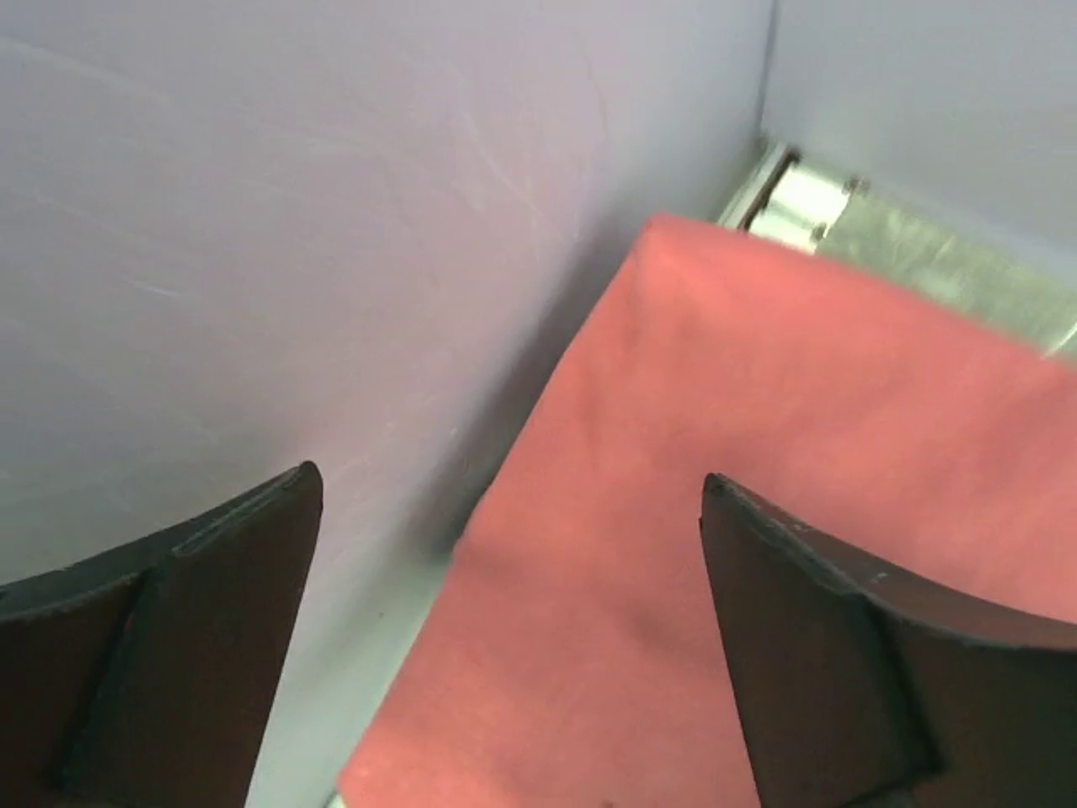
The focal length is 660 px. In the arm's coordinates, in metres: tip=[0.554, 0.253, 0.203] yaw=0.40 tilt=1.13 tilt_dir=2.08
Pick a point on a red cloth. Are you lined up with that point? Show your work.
Red cloth: pixel (562, 680)
Spot straight below the gripper: (568, 514)
Error right in the image ≈ -0.003 m
Error up in the image ≈ -0.054 m
Image right, in the arm's axes = (cos(yaw), sin(yaw)) = (cos(0.40), sin(0.40)) = (0.921, 0.389)
Image up, in the arm's axes = (-sin(yaw), cos(yaw)) = (-0.389, 0.921)
Move = error right × image right + error up × image up = -0.003 × (0.921, 0.389) + (-0.054) × (-0.389, 0.921) = (0.018, -0.051) m
Target = tip + move = (0.554, 0.253) + (0.018, -0.051) = (0.572, 0.202) m
Distance to move = √(0.018² + (-0.051)²) = 0.054 m
Lined up (within 0.02 m)? 0.054 ≥ 0.02, so no
